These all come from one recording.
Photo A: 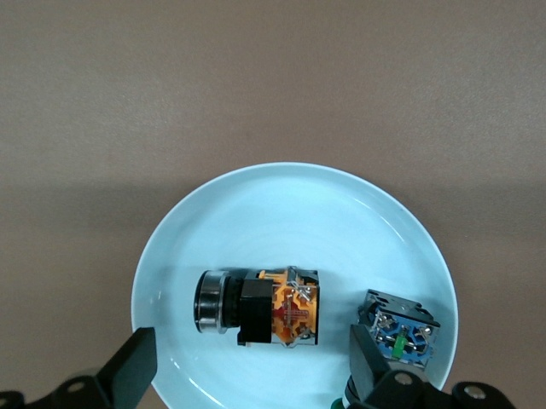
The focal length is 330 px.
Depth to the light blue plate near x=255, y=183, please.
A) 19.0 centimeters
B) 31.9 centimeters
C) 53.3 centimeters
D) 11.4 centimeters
A) 19.0 centimeters
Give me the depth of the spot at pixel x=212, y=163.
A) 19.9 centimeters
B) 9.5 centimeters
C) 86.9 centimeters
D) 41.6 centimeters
A) 19.9 centimeters
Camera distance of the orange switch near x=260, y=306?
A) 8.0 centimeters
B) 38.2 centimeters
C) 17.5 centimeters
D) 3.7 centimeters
C) 17.5 centimeters
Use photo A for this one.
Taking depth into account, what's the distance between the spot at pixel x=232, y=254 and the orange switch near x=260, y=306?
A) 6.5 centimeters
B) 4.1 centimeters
B) 4.1 centimeters
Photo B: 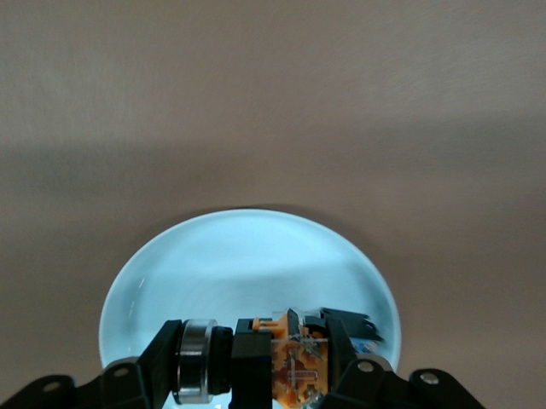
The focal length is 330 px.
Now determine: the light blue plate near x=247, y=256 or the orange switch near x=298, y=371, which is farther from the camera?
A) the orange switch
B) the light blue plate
B) the light blue plate
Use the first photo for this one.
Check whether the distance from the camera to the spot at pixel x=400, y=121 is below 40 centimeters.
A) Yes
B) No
A) Yes
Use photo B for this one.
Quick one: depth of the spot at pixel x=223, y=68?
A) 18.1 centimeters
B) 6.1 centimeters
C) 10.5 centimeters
A) 18.1 centimeters
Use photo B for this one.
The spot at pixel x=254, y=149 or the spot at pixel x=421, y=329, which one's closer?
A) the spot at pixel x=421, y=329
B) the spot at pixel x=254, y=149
B) the spot at pixel x=254, y=149
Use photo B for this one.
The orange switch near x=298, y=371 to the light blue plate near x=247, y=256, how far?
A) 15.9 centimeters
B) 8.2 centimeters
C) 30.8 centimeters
B) 8.2 centimeters
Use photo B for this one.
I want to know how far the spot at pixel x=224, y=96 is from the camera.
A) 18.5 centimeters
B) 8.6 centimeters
A) 18.5 centimeters
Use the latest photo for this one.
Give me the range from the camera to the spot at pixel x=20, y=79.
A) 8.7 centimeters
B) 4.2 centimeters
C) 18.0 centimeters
C) 18.0 centimeters
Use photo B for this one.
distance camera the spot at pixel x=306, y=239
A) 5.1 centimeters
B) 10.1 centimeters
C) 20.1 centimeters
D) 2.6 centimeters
C) 20.1 centimeters
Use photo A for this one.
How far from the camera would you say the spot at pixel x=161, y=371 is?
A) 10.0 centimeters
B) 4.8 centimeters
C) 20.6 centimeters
C) 20.6 centimeters
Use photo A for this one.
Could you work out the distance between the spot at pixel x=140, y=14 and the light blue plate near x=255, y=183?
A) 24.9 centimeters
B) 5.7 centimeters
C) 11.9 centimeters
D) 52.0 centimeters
C) 11.9 centimeters
